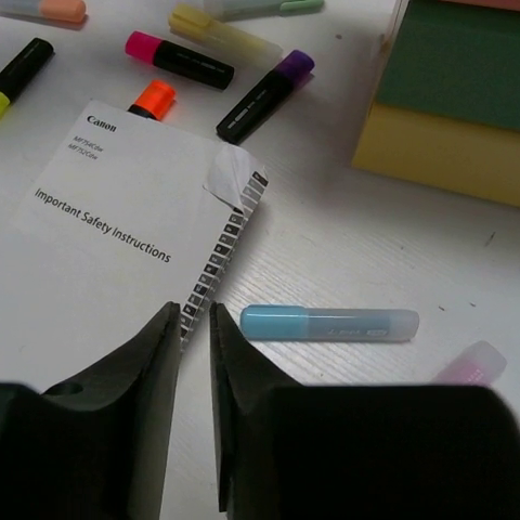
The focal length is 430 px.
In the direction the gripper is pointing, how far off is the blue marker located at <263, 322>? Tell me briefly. 71mm.
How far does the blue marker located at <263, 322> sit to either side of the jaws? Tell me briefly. 40mm to the right, approximately.
